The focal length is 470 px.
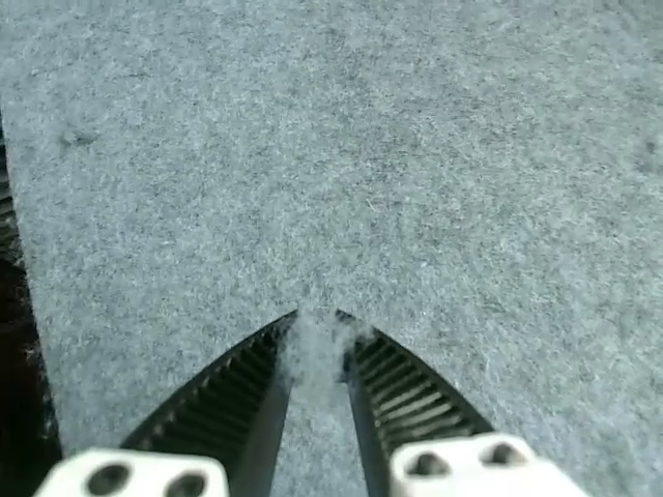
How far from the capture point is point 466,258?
0.186 metres

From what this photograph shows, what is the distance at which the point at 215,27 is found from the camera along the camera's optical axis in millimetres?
246

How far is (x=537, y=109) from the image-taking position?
208 millimetres

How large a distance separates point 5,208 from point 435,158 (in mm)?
195

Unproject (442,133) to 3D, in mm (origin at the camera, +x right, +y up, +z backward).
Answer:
(49, 50, -207)

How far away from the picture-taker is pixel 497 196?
19.5 centimetres

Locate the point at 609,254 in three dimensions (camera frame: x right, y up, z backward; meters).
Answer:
(0.107, -0.003, -0.181)

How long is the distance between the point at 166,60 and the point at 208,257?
0.373 ft

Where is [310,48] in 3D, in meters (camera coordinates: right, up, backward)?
(-0.011, 0.099, -0.233)

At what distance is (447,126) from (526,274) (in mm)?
74

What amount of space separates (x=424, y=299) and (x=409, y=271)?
0.012 metres

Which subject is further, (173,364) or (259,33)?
(259,33)

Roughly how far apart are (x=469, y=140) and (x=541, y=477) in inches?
6.27

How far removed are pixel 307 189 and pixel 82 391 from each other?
0.391ft

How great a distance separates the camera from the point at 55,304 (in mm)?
194

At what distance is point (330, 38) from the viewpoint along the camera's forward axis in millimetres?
233

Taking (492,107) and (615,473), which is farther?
(492,107)

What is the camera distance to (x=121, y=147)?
0.728 feet

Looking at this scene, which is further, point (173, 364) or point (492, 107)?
point (492, 107)

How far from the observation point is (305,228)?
7.75 inches

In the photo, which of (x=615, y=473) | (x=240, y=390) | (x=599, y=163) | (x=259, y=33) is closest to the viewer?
(x=240, y=390)

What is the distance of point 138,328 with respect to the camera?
0.187m

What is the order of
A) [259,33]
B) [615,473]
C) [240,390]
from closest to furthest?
[240,390] < [615,473] < [259,33]
